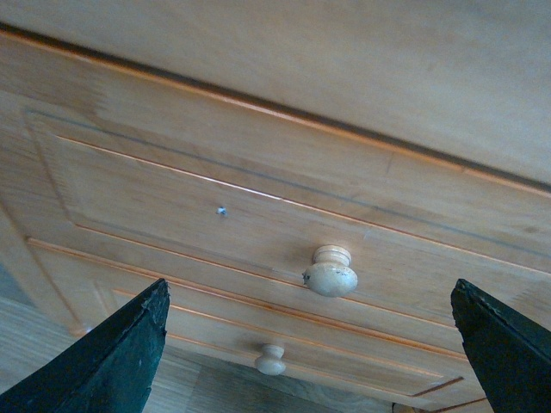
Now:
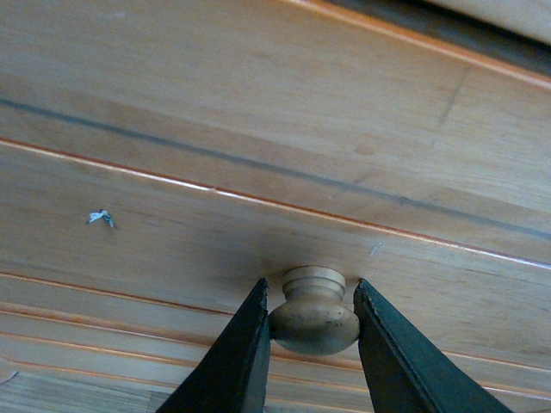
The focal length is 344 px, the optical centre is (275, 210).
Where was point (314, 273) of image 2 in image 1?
[332, 248]
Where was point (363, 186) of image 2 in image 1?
[354, 199]
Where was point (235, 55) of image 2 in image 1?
[293, 139]
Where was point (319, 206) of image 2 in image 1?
[331, 209]
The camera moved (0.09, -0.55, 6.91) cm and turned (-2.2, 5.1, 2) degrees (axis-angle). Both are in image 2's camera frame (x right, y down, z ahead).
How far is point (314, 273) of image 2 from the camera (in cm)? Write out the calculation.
Same point in image 1: (332, 248)
Lens distortion: small
With the camera's turn undone = (332, 248) rotated by (2.2, -5.1, -2) degrees = (302, 233)
Shift in y = 233 - 273 = -40 px
Pixels from centre = 233 - 210 = 23 px
Depth = (focal length · move down - pixels from centre · move ahead) / shift = (344 · (-0.55) - 23 · 6.91) / (-40) = (-189.2 - 158.93) / (-40) = -348.13 / (-40) = 8.7 cm
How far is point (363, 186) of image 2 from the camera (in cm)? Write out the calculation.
Same point in image 1: (354, 199)
Lens distortion: small
With the camera's turn undone = (354, 199) rotated by (2.2, -5.1, -2) degrees = (322, 184)
Shift in x = 322 - 363 = -41 px
Pixels from centre = 322 - 275 = 47 px
Depth = (focal length · move right - pixels from centre · move ahead) / shift = (344 · 0.09 - 47 · 6.91) / (-41) = (30.96 - 324.77) / (-41) = -293.81 / (-41) = 7.2 cm
